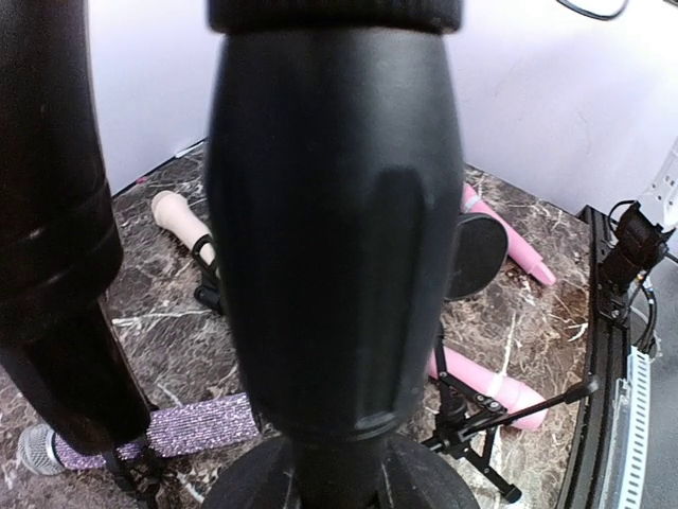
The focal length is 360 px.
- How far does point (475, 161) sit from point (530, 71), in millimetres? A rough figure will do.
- 236 mm.
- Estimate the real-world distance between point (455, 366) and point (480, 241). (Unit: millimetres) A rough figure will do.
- 144 mm.
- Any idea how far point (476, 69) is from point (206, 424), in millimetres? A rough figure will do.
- 712 mm.
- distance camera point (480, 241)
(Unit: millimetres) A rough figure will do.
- 385 mm.
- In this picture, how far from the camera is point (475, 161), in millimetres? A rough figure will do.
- 728 mm.
